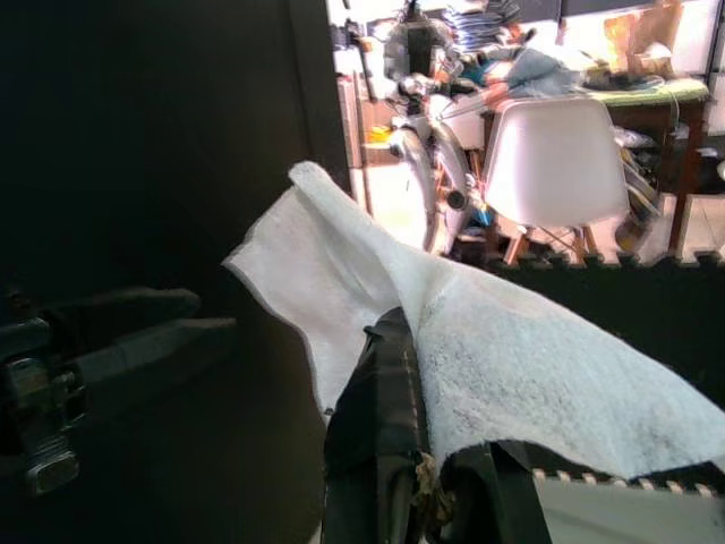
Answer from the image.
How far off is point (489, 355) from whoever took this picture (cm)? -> The depth is 6.7 centimetres.
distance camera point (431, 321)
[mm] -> Roughly 75 millimetres.
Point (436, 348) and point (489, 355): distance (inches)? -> About 0.3 inches, straight-line.
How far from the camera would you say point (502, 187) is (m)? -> Its depth is about 1.218 metres.
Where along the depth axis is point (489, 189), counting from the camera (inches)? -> About 49.5 inches.
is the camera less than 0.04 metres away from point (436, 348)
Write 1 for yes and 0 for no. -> 0
